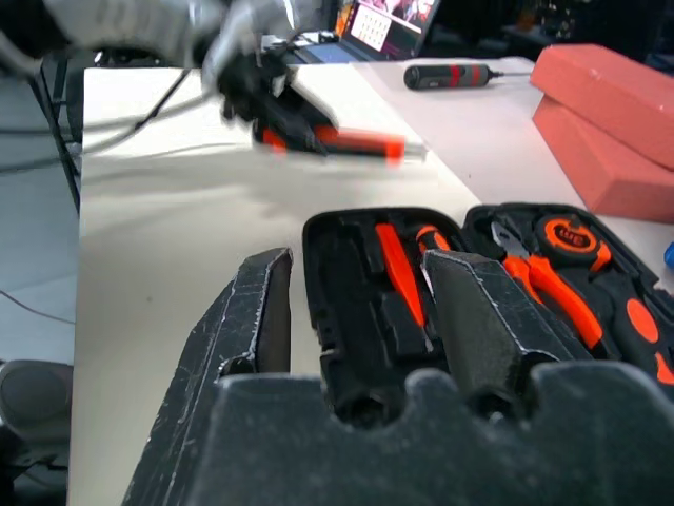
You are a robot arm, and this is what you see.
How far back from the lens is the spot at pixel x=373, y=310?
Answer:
about 0.292 metres
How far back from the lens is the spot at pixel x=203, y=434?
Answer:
about 0.052 metres
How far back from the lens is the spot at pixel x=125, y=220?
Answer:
about 0.344 metres
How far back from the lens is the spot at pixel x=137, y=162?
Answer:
about 0.402 metres
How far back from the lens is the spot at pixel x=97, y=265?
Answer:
about 0.307 metres
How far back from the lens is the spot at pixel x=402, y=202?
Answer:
about 0.401 metres
